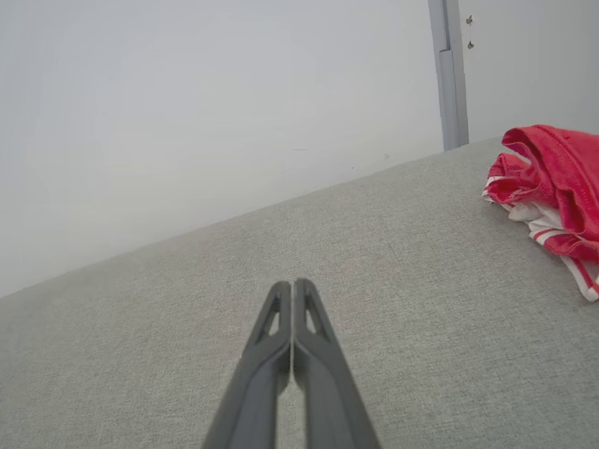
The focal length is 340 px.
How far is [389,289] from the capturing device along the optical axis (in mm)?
256

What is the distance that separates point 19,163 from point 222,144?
377mm

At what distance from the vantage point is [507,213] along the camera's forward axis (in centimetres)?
29.4

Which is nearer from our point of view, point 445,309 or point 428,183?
point 445,309

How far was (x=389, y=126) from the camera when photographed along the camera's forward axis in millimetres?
616

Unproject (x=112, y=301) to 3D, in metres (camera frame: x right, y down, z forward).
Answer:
(-0.211, 0.087, 0.369)

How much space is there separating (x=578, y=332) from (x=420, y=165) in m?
0.275

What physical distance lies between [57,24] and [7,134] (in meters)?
0.218

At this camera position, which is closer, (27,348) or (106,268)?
(27,348)

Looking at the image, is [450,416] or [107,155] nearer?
[450,416]

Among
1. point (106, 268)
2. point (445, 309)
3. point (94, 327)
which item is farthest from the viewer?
point (106, 268)

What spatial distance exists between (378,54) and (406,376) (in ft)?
1.700

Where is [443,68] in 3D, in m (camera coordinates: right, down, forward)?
(0.250, -0.272, 0.602)

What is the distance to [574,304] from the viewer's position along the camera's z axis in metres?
0.205

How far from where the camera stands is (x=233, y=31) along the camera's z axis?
0.527 metres

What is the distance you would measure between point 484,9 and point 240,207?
0.563m

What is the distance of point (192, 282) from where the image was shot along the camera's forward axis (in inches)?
13.55

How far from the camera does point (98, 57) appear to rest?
525mm

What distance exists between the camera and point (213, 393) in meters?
0.227

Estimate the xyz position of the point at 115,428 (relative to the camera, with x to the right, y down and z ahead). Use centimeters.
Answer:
(-13.1, 14.5, 22.8)

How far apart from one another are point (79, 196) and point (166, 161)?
190 mm

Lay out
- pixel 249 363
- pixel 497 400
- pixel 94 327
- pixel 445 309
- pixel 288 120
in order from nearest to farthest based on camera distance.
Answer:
pixel 249 363 < pixel 497 400 < pixel 445 309 < pixel 94 327 < pixel 288 120

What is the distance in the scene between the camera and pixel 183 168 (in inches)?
24.54
